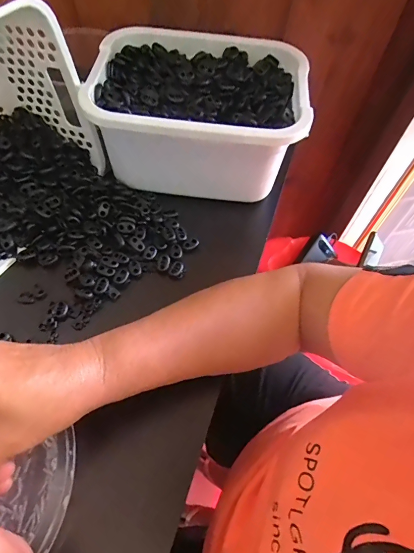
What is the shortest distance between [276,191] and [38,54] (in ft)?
1.048

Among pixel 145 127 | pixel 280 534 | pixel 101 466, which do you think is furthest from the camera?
pixel 145 127

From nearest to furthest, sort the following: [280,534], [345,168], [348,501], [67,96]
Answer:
1. [348,501]
2. [280,534]
3. [67,96]
4. [345,168]

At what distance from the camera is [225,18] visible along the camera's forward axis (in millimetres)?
570

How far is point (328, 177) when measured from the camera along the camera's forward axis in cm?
99.7

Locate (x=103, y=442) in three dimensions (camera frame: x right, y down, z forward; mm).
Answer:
(-97, 154, 333)

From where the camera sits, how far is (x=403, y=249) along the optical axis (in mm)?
999

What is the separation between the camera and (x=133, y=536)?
0.298 meters

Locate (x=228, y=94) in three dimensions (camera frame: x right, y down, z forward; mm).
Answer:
(25, -218, 442)

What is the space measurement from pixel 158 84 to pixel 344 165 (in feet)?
2.303

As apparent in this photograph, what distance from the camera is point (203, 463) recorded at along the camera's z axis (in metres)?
0.809

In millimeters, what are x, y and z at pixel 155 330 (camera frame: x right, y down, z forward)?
(-44, 45, 302)

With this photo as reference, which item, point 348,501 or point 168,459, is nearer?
point 348,501

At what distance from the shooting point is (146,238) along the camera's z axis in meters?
0.441

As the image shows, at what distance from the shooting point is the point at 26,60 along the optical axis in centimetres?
40.7

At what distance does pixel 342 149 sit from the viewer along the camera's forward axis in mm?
965

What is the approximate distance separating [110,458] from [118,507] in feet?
0.131

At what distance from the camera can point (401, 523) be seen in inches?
7.49

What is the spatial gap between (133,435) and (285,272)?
0.210 metres

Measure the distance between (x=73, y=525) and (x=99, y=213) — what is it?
12.55 inches

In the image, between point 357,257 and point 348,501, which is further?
point 357,257

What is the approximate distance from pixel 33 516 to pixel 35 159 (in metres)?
0.376

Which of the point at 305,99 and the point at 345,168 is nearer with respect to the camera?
the point at 305,99
